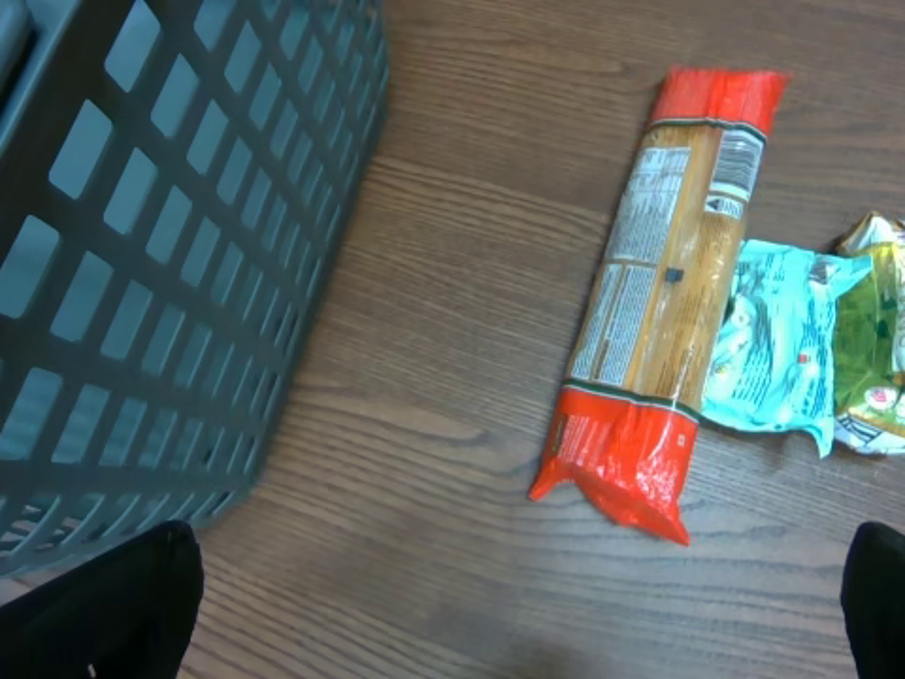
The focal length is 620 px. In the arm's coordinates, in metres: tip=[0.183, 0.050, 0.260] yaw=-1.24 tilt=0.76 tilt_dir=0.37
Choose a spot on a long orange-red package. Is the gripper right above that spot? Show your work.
Long orange-red package: pixel (625, 425)
Where the gripper would land: (526, 540)
Gap right in the image: about 0.052 m
Gap up in the image: about 0.060 m
Image right, in the arm's axes = (cos(yaw), sin(yaw)) = (cos(-1.24), sin(-1.24)) = (0.325, -0.946)
Image up, in the arm's axes = (-sin(yaw), cos(yaw)) = (0.946, 0.325)
Move = gap right * image right + gap up * image up = 0.052 * (0.325, -0.946) + 0.060 * (0.946, 0.325) = (0.074, -0.030) m
New position = tip + move = (0.183, 0.050) + (0.074, -0.030) = (0.257, 0.020) m
Length of the move = sqrt(0.074^2 + (-0.030)^2) = 0.080 m
Lined up (within 0.02 m)? 0.080 >= 0.02, so no
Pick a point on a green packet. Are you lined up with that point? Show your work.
Green packet: pixel (888, 417)
Where the gripper would land: (526, 540)
Gap right in the image: about 0.187 m
Gap up in the image: about 0.063 m
Image right, in the arm's axes = (cos(yaw), sin(yaw)) = (cos(-1.24), sin(-1.24)) = (0.325, -0.946)
Image up, in the arm's axes = (-sin(yaw), cos(yaw)) = (0.946, 0.325)
Move = gap right * image right + gap up * image up = 0.187 * (0.325, -0.946) + 0.063 * (0.946, 0.325) = (0.120, -0.156) m
New position = tip + move = (0.183, 0.050) + (0.120, -0.156) = (0.303, -0.106) m
Length of the move = sqrt(0.120^2 + (-0.156)^2) = 0.197 m
Lined up (within 0.02 m)? 0.197 >= 0.02, so no
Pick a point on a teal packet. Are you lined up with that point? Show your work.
Teal packet: pixel (770, 374)
Where the gripper would land: (526, 540)
Gap right in the image: about 0.134 m
Gap up in the image: about 0.089 m
Image right, in the arm's axes = (cos(yaw), sin(yaw)) = (cos(-1.24), sin(-1.24)) = (0.325, -0.946)
Image up, in the arm's axes = (-sin(yaw), cos(yaw)) = (0.946, 0.325)
Move = gap right * image right + gap up * image up = 0.134 * (0.325, -0.946) + 0.089 * (0.946, 0.325) = (0.128, -0.098) m
New position = tip + move = (0.183, 0.050) + (0.128, -0.098) = (0.311, -0.048) m
Length of the move = sqrt(0.128^2 + (-0.098)^2) = 0.161 m
Lined up (within 0.02 m)? 0.161 >= 0.02, so no
